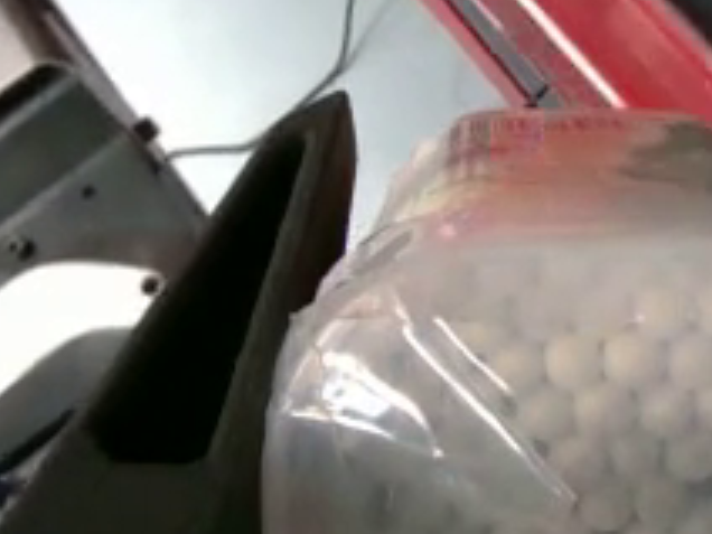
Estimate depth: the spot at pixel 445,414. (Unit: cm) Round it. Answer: 8 cm
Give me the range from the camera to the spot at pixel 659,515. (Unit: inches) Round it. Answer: 3 in
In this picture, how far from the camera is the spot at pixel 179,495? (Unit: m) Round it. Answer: 0.08 m
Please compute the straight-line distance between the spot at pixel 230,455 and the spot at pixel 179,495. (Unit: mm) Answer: 5 mm
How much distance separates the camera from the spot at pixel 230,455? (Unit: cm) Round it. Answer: 9 cm
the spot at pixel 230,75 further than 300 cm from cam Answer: No
